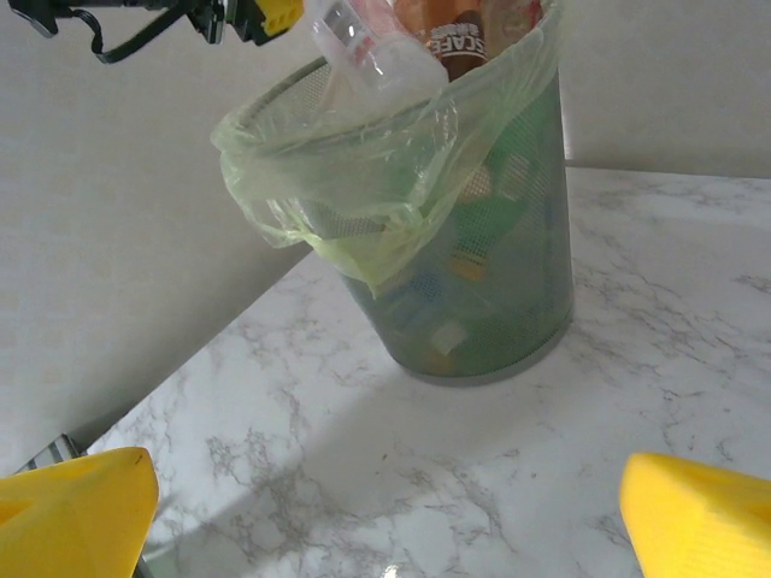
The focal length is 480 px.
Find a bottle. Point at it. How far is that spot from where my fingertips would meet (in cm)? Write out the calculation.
Where the fingertips would meet: at (388, 475), depth ~ 9.3 cm
Bottle: at (392, 72), depth ~ 28.2 cm
Forward = object depth - fingertip depth = 28.2 - 9.3 = 18.9 cm
Right of the fingertips ~ 0.4 cm
Down from the fingertips ~ -16.8 cm
Straight-line distance = sqrt(forward**2 + right**2 + down**2) = sqrt(18.9**2 + 0.4**2 + (-16.8)**2) = 25.3 cm
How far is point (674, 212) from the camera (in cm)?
53.8
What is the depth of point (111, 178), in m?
0.610
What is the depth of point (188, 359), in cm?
71.2
